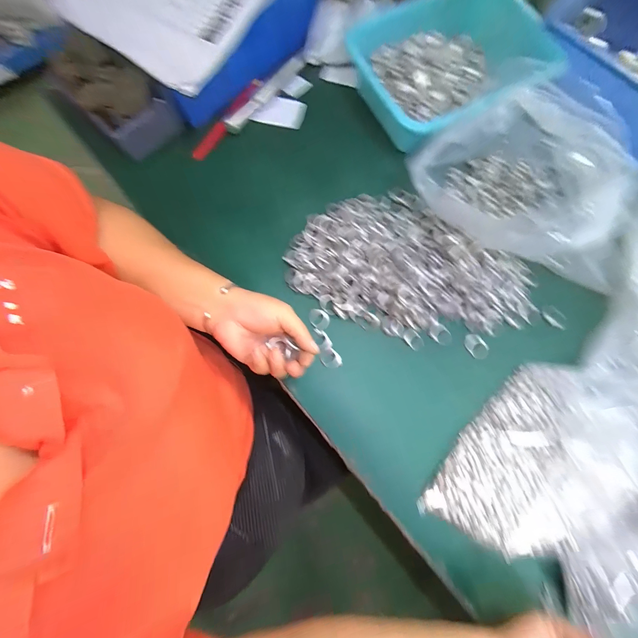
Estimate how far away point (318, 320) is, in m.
0.36
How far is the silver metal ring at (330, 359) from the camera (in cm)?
35.4
